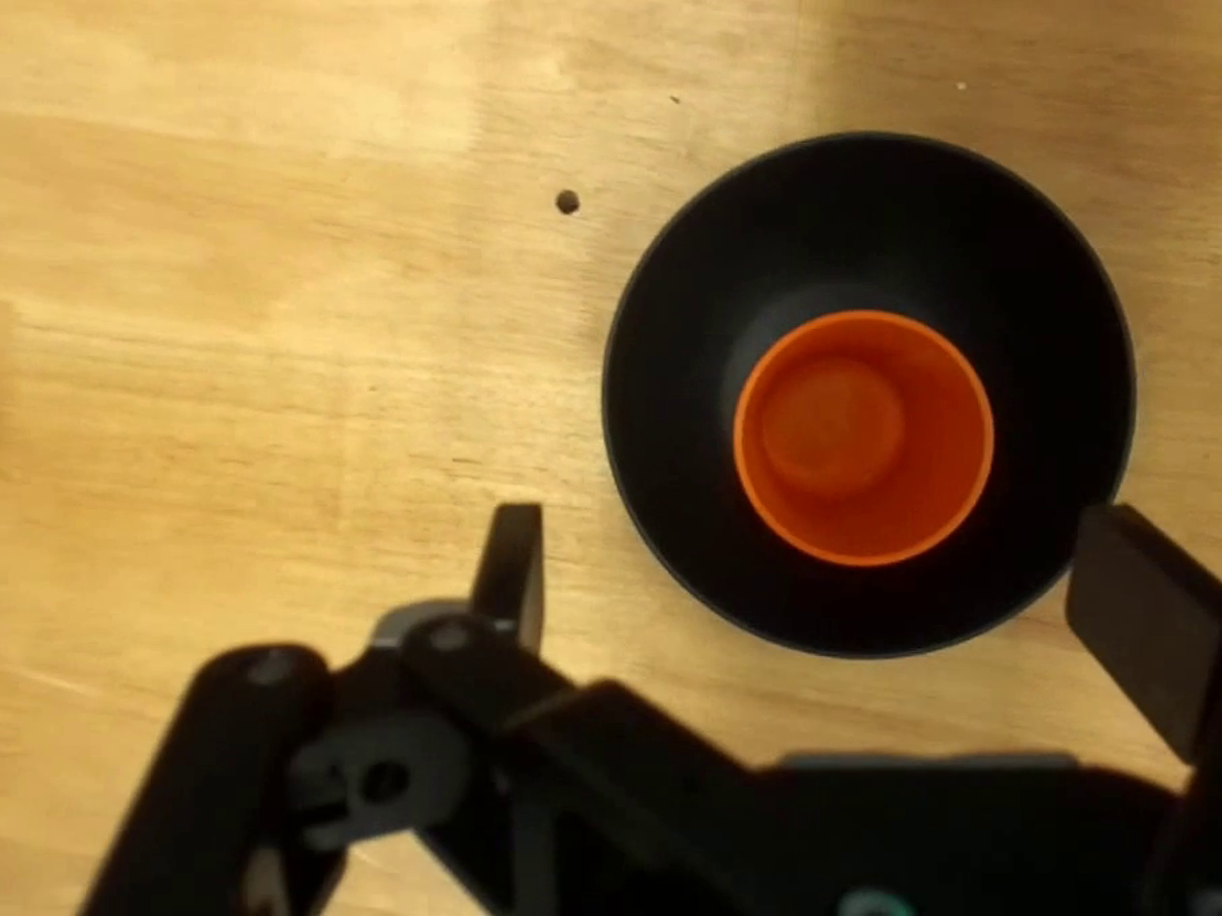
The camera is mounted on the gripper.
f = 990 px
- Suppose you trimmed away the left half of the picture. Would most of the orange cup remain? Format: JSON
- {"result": "yes"}
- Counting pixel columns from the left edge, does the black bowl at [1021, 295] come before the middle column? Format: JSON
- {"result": "no"}
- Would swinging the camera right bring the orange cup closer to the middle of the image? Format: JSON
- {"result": "yes"}
